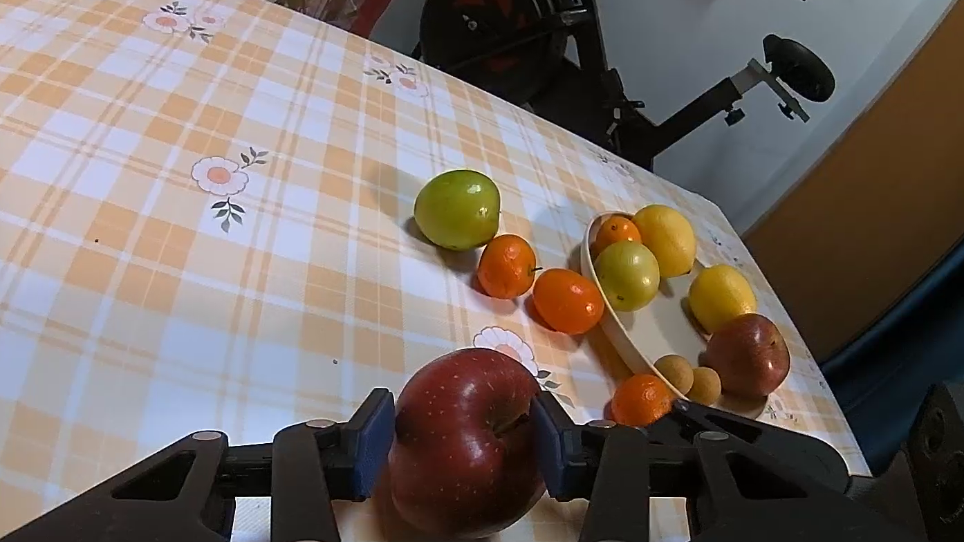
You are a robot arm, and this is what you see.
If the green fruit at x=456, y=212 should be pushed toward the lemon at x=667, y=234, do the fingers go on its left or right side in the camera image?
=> Left.
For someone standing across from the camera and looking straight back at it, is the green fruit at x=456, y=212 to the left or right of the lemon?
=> Right.
